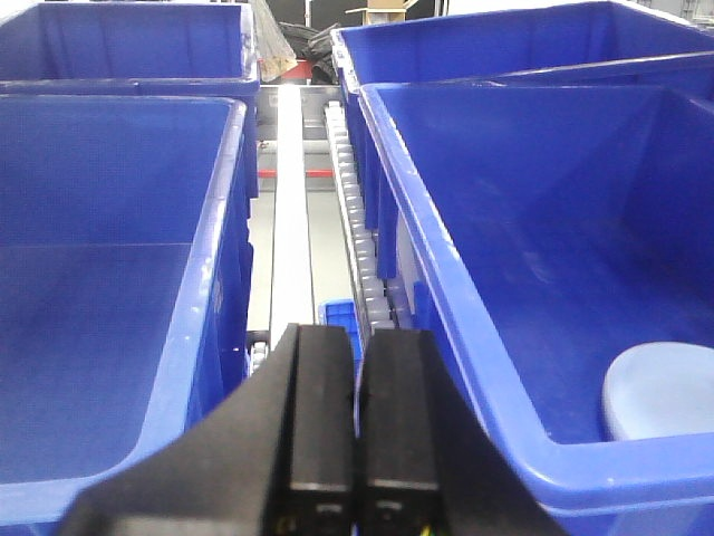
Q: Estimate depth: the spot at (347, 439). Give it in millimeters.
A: The camera is 86 millimeters from the spot at (347, 439).
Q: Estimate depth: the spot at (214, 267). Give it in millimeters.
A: The camera is 300 millimeters from the spot at (214, 267).
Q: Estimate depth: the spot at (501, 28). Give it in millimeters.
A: The camera is 927 millimeters from the spot at (501, 28).
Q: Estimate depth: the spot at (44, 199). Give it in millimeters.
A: The camera is 573 millimeters from the spot at (44, 199).
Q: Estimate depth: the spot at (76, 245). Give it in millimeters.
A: The camera is 603 millimeters from the spot at (76, 245).
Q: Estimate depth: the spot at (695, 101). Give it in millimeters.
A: The camera is 558 millimeters from the spot at (695, 101).
